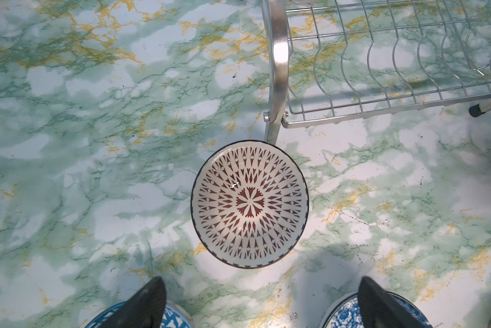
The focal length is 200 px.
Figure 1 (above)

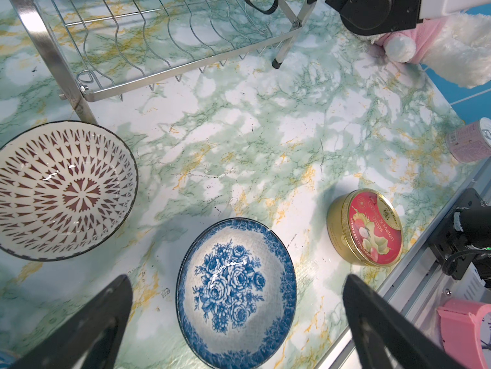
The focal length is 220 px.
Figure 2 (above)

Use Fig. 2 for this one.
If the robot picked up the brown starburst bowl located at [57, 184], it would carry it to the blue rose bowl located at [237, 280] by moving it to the right in the frame.
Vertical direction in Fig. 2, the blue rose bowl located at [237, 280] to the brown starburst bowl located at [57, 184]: up.
